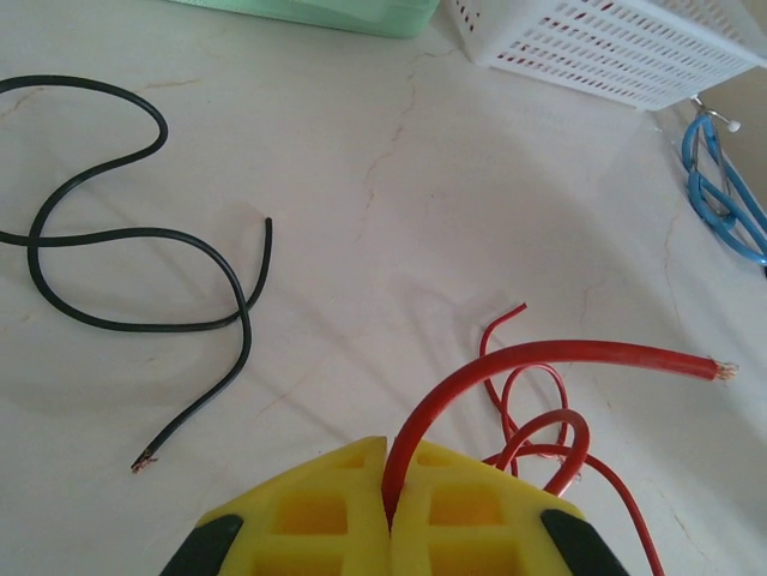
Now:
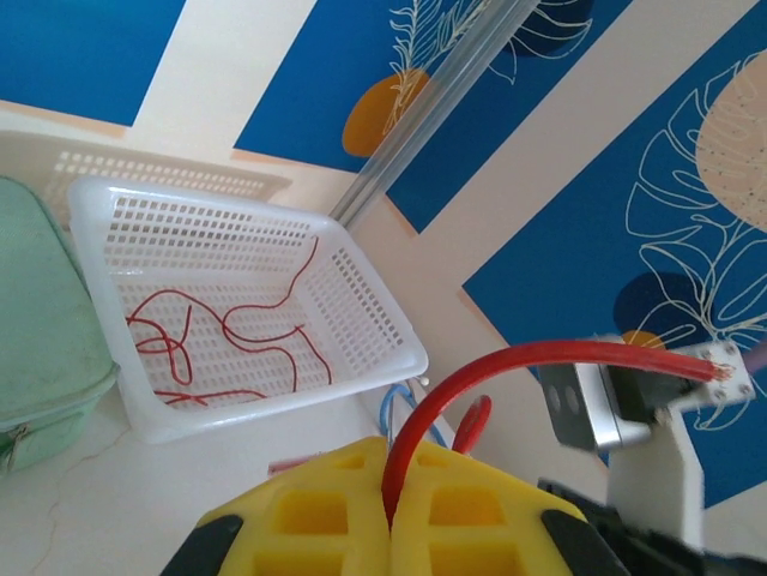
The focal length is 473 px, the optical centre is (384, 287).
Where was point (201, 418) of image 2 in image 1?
out of view
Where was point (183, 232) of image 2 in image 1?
out of view
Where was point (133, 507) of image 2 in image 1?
[471, 107]
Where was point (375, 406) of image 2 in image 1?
[674, 135]
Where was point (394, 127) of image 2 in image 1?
out of view
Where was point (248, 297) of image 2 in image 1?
out of view
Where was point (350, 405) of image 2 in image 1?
[650, 123]
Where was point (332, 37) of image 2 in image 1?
out of view
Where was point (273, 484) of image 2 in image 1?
on the gripper
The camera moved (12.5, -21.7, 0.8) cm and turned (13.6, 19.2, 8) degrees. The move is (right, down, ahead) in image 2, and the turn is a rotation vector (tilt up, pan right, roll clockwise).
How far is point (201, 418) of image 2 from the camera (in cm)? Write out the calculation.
In image 1: out of view, so can't triangulate
Depth by eye ~ 33.4 cm
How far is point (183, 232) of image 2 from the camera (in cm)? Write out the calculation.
In image 1: out of view, so can't triangulate
Depth by eye ~ 52.0 cm
